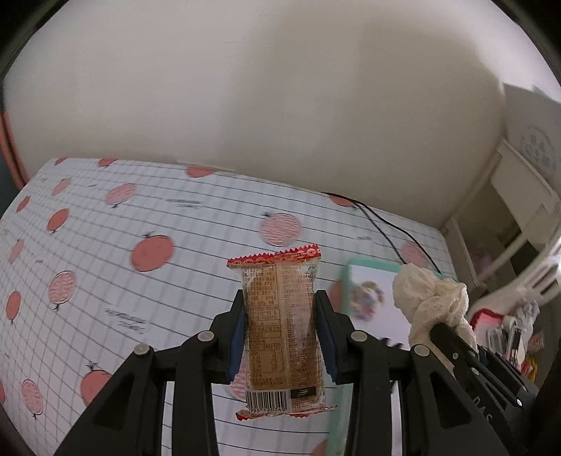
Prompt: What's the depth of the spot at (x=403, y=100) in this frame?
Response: I'd say 11.6 in.

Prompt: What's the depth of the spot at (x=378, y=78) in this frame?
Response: I'd say 10.9 in.

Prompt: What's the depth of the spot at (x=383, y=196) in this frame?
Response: I'd say 18.6 in.

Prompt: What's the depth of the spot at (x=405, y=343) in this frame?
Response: I'd say 9.3 in.

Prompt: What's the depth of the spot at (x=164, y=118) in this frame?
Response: I'd say 15.5 in.

